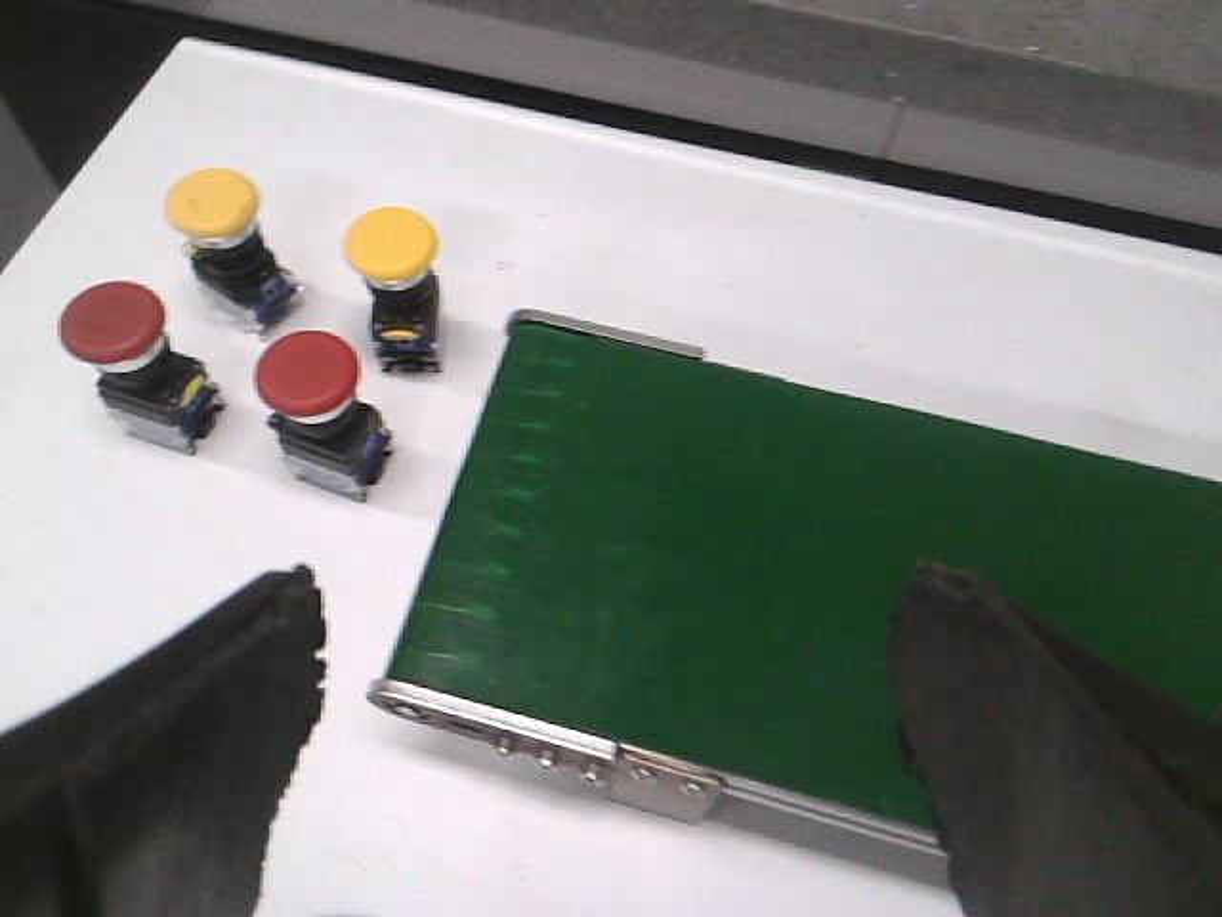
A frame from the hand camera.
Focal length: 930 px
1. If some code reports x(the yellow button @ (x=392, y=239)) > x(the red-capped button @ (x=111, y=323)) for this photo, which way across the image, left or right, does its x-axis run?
right
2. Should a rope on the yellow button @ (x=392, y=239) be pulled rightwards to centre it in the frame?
yes
